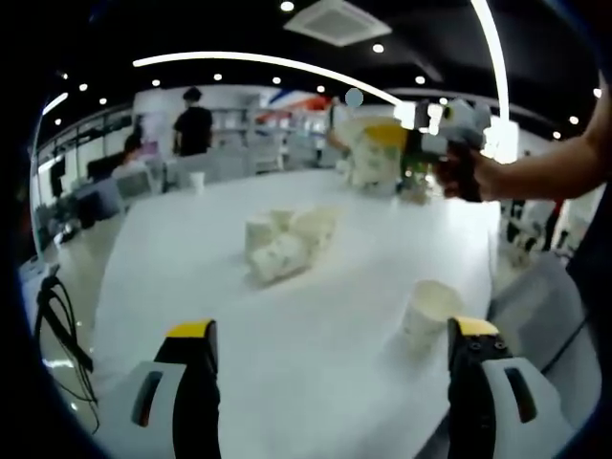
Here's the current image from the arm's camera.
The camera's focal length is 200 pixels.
Query: Checking: how far is the white table at (x=287, y=316) from my camera right now? Report lengths in centimetres.
Result: about 27.4cm
Query: From the camera's point of view, how much farther is the point at (x=343, y=90) than the single upright cup at (x=427, y=311)? Report lengths in centimetres.
Result: about 502.6cm
Query: Does the point at (x=304, y=106) appear deeper in the image than the point at (x=185, y=228)? True or false?
Result: true
Query: What depth does the camera see the point at (x=214, y=220) at? Report lengths in centimetres.
Result: about 53.8cm
Query: Can you tell me which is farther away, the point at (x=265, y=150) or the point at (x=198, y=107)?
Result: the point at (x=265, y=150)
Query: The point at (x=450, y=187) — depth? Report lengths in centimetres.
Result: about 26.5cm
